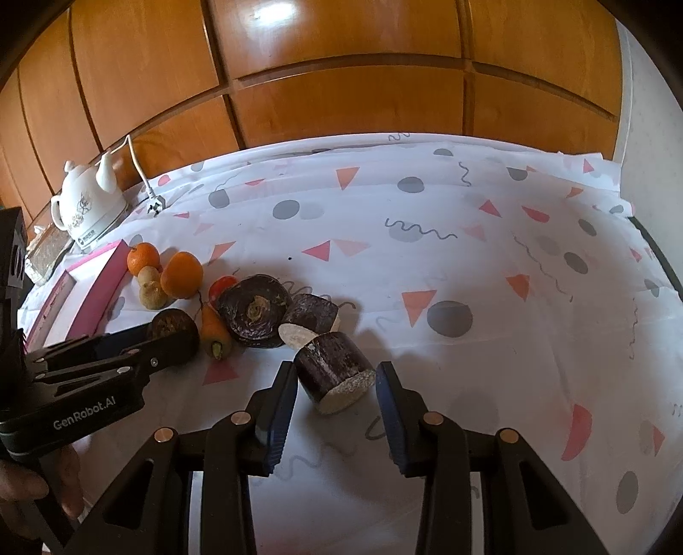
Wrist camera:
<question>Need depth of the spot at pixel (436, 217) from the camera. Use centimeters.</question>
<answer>Estimated at 23.1 centimeters.</answer>
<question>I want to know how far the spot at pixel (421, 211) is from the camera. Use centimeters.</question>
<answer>I'd say 23.9 centimeters.</answer>
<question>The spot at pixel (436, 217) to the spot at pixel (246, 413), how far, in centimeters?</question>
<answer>Best guess: 22.9 centimeters.</answer>
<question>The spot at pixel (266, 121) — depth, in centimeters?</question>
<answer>Close to 35.5 centimeters.</answer>
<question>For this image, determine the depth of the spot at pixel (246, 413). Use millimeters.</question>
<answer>Maybe 79 millimeters.</answer>
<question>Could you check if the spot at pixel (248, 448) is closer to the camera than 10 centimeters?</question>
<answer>yes</answer>
